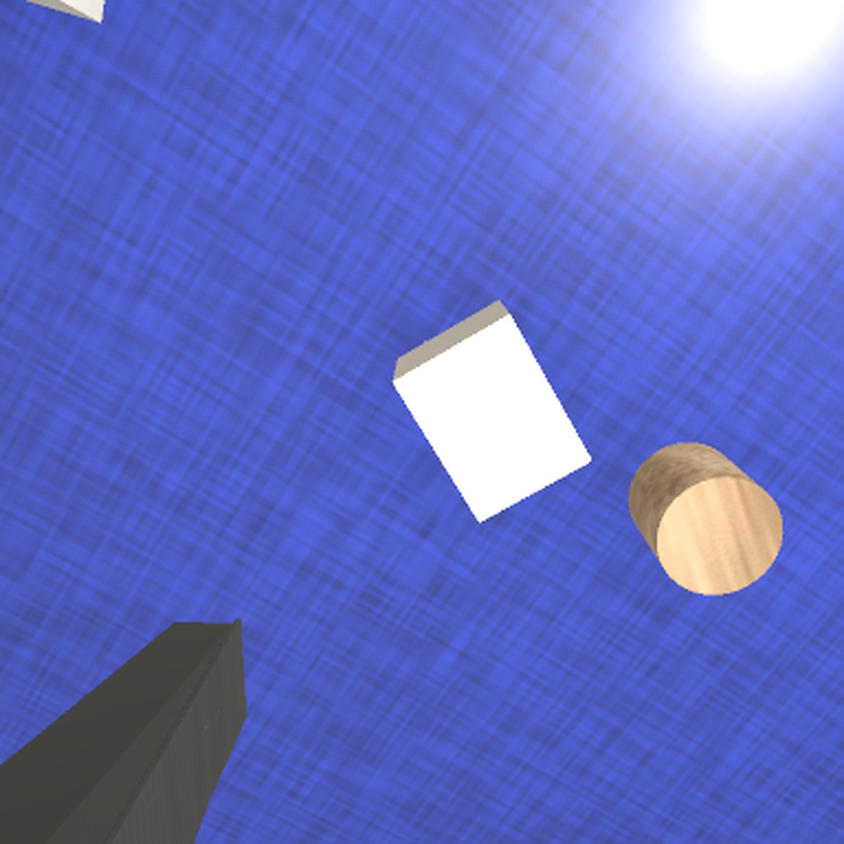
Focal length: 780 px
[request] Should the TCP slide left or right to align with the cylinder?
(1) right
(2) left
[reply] (1)
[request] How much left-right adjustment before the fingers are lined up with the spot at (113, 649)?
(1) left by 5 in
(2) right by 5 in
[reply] (1)
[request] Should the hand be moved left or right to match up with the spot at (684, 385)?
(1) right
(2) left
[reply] (1)
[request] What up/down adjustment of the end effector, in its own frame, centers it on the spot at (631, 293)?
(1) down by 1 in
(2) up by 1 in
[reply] (2)
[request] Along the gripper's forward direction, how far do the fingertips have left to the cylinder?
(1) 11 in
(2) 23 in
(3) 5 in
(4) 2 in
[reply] (3)
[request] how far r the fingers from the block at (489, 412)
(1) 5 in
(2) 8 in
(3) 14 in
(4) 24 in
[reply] (1)
